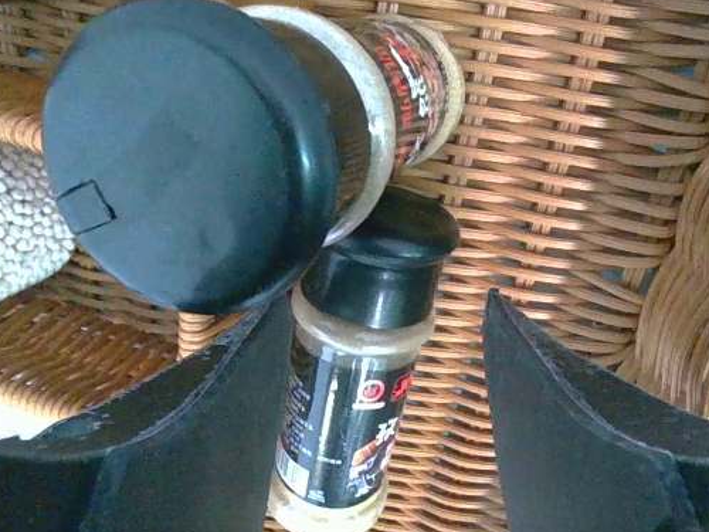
Given 73mm, is the tiny dark jar seen at 353,388 nearer the camera than that? Write 1 for yes and 0 for no. 0
Please report the distance between the lens and point 628,507. Roughly 62mm from the viewpoint.
Depth of point 298,399 from the viewer? 173mm.
